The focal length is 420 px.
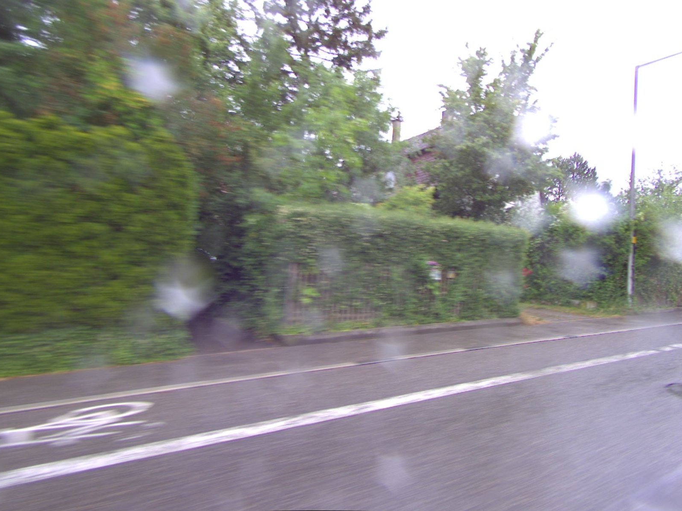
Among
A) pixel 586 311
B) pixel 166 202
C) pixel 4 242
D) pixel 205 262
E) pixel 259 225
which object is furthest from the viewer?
pixel 586 311

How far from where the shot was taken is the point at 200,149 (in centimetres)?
799

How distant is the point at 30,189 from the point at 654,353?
9.83m

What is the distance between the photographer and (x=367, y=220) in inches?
320

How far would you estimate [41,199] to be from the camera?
521cm

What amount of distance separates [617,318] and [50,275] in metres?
13.3

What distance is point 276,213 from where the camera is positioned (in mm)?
7485

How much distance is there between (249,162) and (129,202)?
12.6ft

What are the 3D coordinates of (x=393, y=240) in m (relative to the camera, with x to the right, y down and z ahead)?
(1.05, -0.28, 8.59)

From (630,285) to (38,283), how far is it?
53.0 ft

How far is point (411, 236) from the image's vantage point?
8.77 metres

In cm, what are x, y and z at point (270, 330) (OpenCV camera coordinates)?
(-127, 129, 742)

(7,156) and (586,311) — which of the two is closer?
(7,156)

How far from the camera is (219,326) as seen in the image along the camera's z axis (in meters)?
9.20

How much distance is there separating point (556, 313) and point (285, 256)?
9.47 metres

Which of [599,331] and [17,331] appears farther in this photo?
[599,331]

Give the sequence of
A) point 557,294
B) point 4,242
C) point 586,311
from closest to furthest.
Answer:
point 4,242 < point 586,311 < point 557,294

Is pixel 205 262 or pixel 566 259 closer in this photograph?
pixel 205 262

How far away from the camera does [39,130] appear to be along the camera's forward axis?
207 inches

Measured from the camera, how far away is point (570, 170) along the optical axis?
53722 mm

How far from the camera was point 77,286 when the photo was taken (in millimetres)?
5492

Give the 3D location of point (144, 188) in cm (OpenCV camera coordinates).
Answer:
(-296, -98, 619)

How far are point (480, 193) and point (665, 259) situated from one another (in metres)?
6.65
